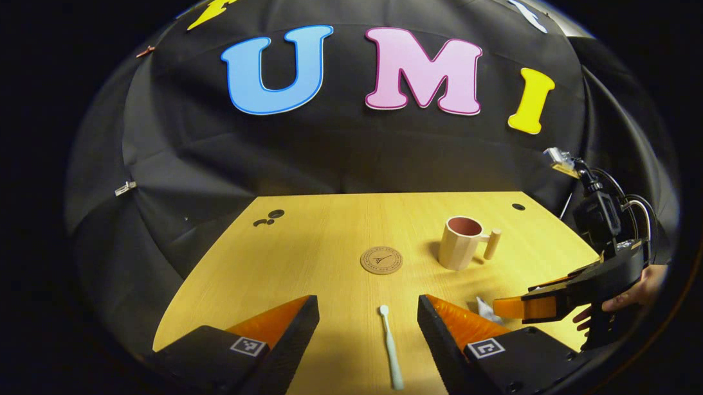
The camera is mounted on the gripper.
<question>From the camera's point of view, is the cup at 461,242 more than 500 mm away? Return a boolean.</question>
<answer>False</answer>
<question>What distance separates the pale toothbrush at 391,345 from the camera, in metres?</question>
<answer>0.22 m.</answer>
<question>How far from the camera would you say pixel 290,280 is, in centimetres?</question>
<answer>37 cm.</answer>
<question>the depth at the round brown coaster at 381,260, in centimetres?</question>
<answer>41 cm.</answer>
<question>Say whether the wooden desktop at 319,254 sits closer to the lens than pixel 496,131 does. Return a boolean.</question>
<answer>True</answer>
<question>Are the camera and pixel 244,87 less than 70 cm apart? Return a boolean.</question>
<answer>True</answer>
